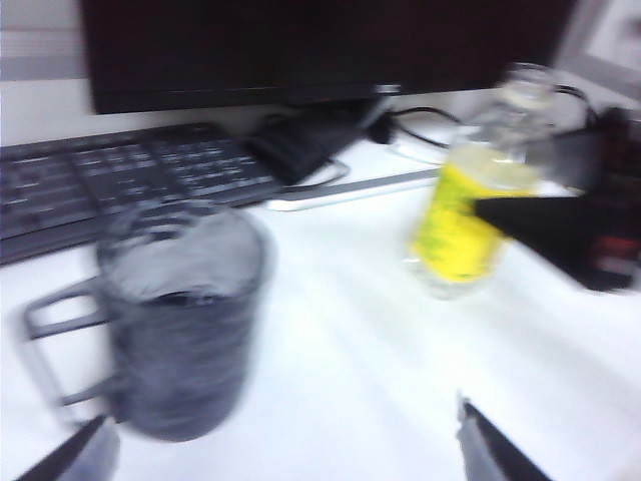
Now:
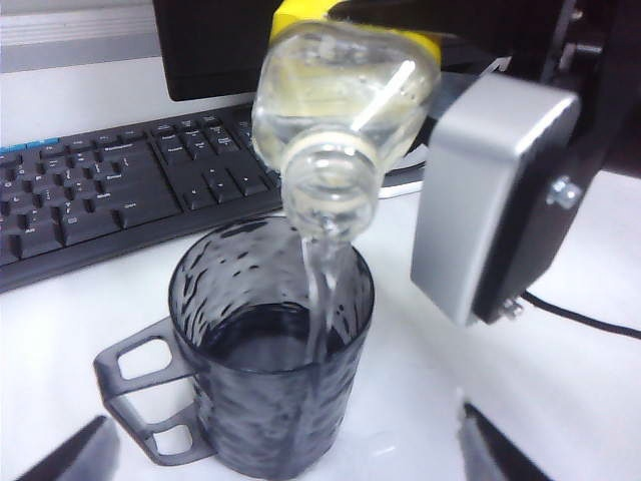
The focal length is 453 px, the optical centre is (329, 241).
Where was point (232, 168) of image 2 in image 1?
[150, 179]
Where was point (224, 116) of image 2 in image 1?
[142, 136]
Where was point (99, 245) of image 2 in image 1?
[16, 244]
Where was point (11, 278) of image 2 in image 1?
out of view
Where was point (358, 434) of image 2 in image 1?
[265, 398]
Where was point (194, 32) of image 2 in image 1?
[117, 54]
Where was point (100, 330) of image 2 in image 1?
[16, 321]
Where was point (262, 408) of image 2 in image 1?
[179, 351]
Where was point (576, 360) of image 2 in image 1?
[449, 334]
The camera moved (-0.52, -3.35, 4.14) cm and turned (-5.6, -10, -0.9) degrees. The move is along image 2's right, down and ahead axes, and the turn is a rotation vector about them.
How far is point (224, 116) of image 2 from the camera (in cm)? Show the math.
Match in image 1: (142, 136)
Lens distortion: small
Without the rotation = (142, 136) rotated by (5.6, 10, 0.9) degrees = (227, 93)
Disparity in y = 93 − 116 = -23 px
Pixels from centre = 93 − 241 = -148 px
Depth = (focal length × move down − pixels from centre × move ahead) ÷ disparity = (453 × (-3.35) − (-148) × 4.14) ÷ (-23) = (-1517.55 − (-612.72)) ÷ (-23) = -904.83 ÷ (-23) = 39.3 cm
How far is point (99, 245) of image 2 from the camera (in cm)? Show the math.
Match in image 1: (16, 244)
Lens distortion: small
Without the rotation = (16, 244) rotated by (5.6, 10, 0.9) degrees = (120, 197)
Disparity in y = 197 − 245 = -48 px
Pixels from centre = 197 − 241 = -44 px
Depth = (focal length × move down − pixels from centre × move ahead) ÷ disparity = (453 × (-3.35) − (-44) × 4.14) ÷ (-48) = (-1517.55 − (-182.16)) ÷ (-48) = -1335.39 ÷ (-48) = 27.8 cm
